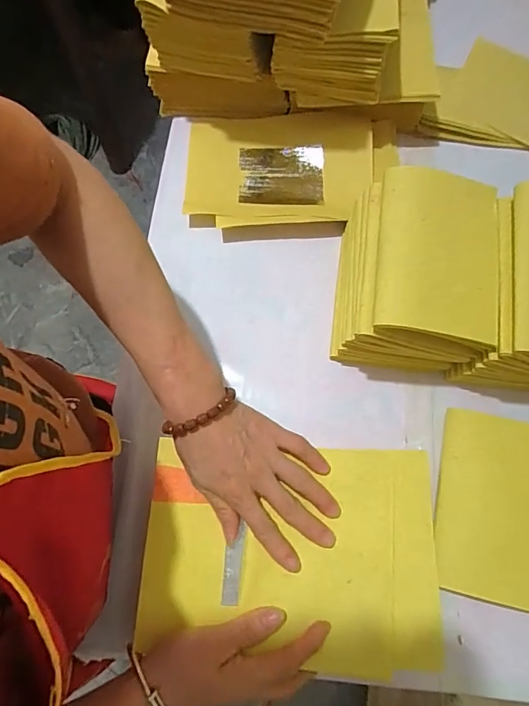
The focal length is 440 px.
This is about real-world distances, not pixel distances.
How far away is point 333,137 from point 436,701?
1.283 m

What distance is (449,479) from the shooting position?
0.418 metres

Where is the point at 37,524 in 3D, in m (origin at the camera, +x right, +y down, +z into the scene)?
(-0.115, 0.087, 0.226)

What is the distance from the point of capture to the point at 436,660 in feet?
1.036

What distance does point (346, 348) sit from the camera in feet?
1.432

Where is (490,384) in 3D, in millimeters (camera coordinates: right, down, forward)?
(231, 32, 448)

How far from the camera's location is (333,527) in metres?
0.361

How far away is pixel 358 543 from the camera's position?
356mm

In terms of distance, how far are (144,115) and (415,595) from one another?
6.055 feet

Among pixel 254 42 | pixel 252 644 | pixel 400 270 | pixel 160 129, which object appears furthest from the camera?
pixel 160 129

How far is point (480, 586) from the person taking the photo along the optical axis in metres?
0.379

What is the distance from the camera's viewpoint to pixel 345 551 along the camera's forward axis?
354 mm

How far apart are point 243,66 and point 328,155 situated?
0.139 meters

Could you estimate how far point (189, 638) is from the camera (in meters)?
0.316

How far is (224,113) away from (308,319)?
11.98 inches

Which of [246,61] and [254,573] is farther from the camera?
[246,61]

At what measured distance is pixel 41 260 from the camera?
5.141 ft

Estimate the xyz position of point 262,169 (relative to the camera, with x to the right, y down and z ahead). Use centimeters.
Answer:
(-0.2, -23.0, 55.4)

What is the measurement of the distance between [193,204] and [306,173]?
0.491 feet

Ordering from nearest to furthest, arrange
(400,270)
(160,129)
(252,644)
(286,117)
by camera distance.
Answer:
(252,644)
(400,270)
(286,117)
(160,129)

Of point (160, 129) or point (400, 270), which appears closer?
point (400, 270)

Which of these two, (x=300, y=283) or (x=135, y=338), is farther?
(x=300, y=283)

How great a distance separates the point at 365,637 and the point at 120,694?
0.175 m
